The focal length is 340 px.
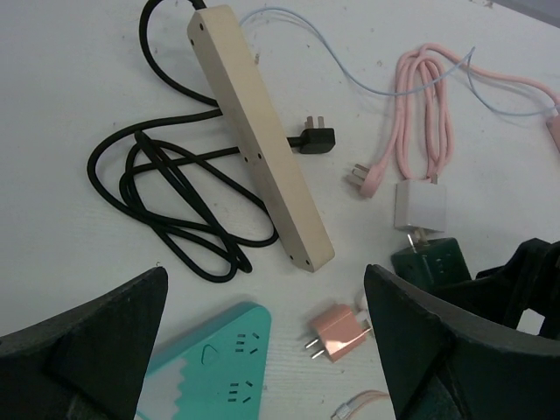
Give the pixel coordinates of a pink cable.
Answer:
[404, 114]

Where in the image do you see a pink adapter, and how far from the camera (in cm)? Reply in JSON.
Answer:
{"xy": [339, 331], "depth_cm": 34.4}

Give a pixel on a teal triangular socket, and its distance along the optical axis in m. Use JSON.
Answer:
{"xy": [210, 368], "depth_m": 0.287}

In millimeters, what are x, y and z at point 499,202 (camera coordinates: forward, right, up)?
(463, 293, 14)

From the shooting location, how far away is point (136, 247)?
1.044 feet

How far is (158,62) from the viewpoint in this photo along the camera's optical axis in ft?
1.144

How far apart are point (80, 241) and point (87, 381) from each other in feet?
0.849

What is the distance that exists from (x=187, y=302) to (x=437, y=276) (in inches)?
9.84

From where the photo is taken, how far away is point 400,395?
10.8 centimetres

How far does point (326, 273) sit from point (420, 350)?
0.922 feet

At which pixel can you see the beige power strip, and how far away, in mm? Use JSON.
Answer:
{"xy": [262, 149], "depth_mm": 290}

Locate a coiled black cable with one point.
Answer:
[195,201]

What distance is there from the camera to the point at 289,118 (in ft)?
1.260

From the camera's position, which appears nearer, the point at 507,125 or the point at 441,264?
the point at 441,264

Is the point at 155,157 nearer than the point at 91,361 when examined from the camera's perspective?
No

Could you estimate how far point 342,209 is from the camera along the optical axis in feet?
1.277

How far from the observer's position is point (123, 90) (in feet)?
1.096

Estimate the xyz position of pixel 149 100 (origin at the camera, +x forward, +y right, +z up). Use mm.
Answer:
(340, -137, 113)

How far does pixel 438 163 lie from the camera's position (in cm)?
43.8

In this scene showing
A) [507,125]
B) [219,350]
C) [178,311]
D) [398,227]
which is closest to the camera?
[219,350]

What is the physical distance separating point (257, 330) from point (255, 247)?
3.26 inches

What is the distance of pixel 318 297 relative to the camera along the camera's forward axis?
0.366m
